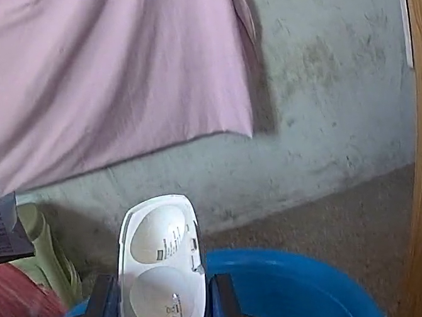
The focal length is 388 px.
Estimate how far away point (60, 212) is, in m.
1.142
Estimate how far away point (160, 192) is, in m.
1.185
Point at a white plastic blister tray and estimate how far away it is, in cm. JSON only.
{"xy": [159, 274], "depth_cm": 11.9}
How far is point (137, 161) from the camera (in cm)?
113.6
